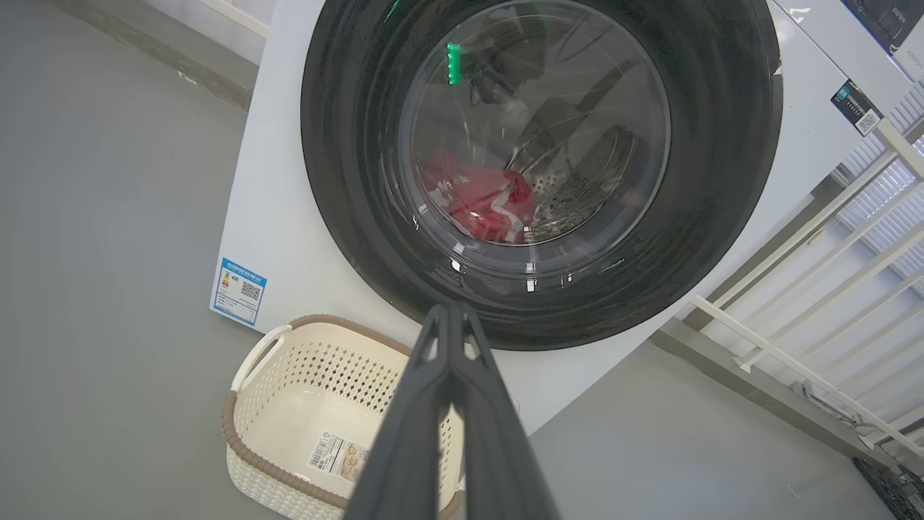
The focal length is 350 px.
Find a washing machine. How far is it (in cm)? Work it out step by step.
Position in the image: (569, 107)
Opposite edges: (227, 216), (788, 216)
Apparent size = 788 - 227 = 561 px
True size ≈ 67.2 cm
Distance = focal length · true size / apparent size = 350 · 67.2 / 561 = 41.9 cm
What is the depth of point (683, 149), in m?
0.34
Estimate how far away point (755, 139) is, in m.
0.31
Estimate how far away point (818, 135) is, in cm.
33.9
